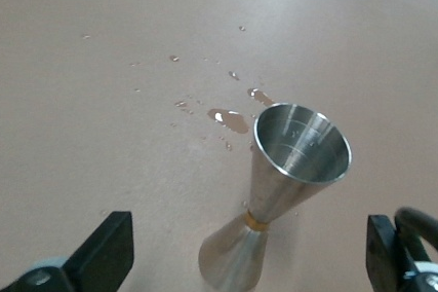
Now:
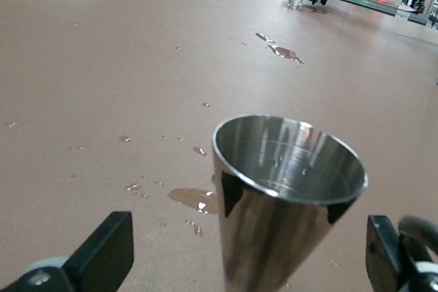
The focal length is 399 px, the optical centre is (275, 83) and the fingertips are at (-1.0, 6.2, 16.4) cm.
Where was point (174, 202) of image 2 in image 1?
[212, 120]
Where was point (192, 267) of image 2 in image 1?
[222, 174]
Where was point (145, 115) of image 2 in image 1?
[190, 35]
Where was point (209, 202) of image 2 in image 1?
[240, 122]
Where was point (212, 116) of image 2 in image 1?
[247, 41]
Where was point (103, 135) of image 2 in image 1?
[156, 53]
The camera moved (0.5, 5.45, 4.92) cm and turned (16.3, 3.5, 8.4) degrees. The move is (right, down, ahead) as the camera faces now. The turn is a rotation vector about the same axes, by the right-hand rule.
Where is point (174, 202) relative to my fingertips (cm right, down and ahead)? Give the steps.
Same point in image 1: (212, 120)
Lens distortion: small
Corrected for the turn = (212, 120) rotated by (-16.3, -3.5, -8.4) degrees = (196, 254)
Disparity in y = 254 - 202 = 52 px
Pixels from centre = 254 - 83 = 171 px
Depth = (focal length * move down - pixels from centre * move ahead) / disparity = (399 * 5.45 - 171 * 4.92) / 52 = (2174.55 - 841.32) / 52 = 1333.23 / 52 = 25.6 cm
Right of the camera = (x - centre x) * depth / focal length = (174 - 275) * 25.6 / 399 = -6.5 cm
Down from the camera = (y - centre y) * depth / focal length = (202 - 83) * 25.6 / 399 = 7.6 cm
Offset = (right, down, depth) - fingertips = (-6.5, 7.6, 25.6) - (-1.0, 6.2, 16.4) = (-5.5, 1.4, 9.2) cm
Is that point where the fingertips would close? no
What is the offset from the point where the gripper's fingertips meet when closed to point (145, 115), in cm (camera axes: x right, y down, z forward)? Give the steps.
Same point in image 1: (190, 35)
Lens distortion: small
Corrected for the turn = (190, 35) rotated by (-16.3, -3.5, -8.4) degrees = (165, 164)
Disparity in y = 164 - 115 = 49 px
Pixels from centre = 164 - 83 = 81 px
Depth = (focal length * move down - pixels from centre * move ahead) / disparity = (399 * 5.45 - 81 * 4.92) / 49 = (2174.55 - 398.52) / 49 = 1776.03 / 49 = 36.2 cm
Right of the camera = (x - centre x) * depth / focal length = (145 - 275) * 36.2 / 399 = -11.8 cm
Down from the camera = (y - centre y) * depth / focal length = (115 - 83) * 36.2 / 399 = 2.9 cm
Offset = (right, down, depth) - fingertips = (-11.8, 2.9, 36.2) - (-1.0, 6.2, 16.4) = (-10.8, -3.3, 19.8) cm
Is that point where the fingertips would close? no
